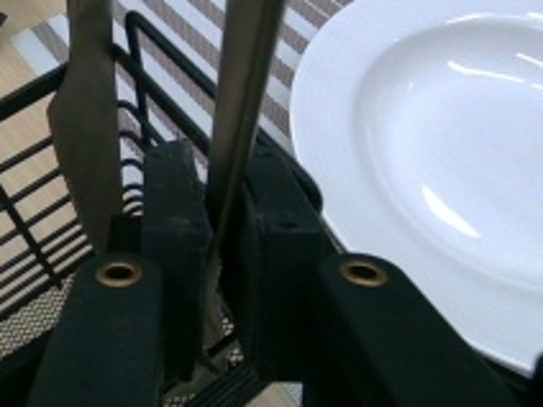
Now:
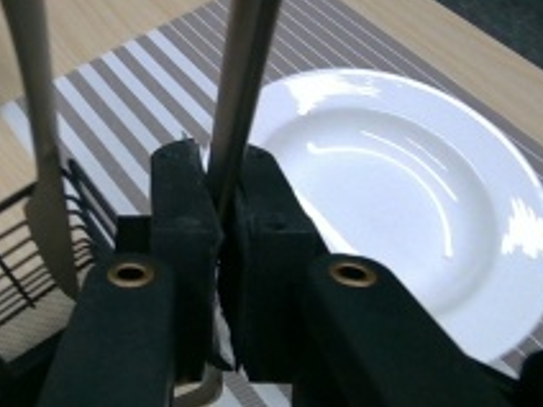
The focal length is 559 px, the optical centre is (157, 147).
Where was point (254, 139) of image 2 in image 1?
[358, 62]
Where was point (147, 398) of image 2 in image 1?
on the gripper
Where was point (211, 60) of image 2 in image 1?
out of view
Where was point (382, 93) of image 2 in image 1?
[527, 1]
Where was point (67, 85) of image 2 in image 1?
hidden
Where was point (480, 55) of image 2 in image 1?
out of view
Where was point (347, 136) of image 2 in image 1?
[478, 61]
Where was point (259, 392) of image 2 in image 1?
out of view
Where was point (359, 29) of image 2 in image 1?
out of view
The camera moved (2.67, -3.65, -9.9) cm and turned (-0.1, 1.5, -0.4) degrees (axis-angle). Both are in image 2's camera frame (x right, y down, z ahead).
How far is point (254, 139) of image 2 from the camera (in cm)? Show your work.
Same point in image 1: (358, 62)
Lens distortion: small
With the camera's turn undone = (358, 62) rotated by (0.1, -1.5, 0.4) degrees = (342, 63)
Shift in x = 342 - 254 = 88 px
Pixels from centre = 342 - 157 = 185 px
Depth = (focal length · move right - pixels from centre · move ahead) / shift = (559 · 2.67 - 185 · (-9.9)) / 88 = (1492.53 - (-1831.5)) / 88 = 3324.03 / 88 = 37.8 cm
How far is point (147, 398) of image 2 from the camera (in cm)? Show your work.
Same point in image 1: it moves with the camera, so can't triangulate
Estimated depth ≈ 5.2 cm
